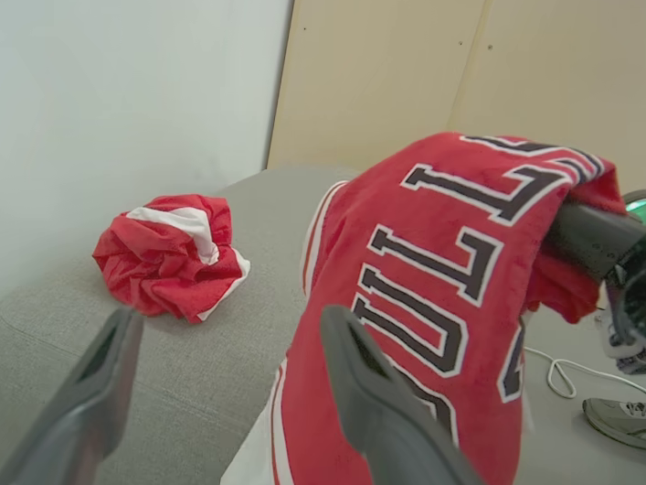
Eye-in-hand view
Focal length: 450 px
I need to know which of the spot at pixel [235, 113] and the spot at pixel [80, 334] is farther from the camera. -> spot at pixel [235, 113]
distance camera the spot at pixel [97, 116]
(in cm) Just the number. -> 79.0
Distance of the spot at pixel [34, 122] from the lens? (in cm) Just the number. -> 65.1
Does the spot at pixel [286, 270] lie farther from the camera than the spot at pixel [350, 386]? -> Yes.
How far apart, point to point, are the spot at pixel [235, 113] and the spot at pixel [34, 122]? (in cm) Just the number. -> 76.8
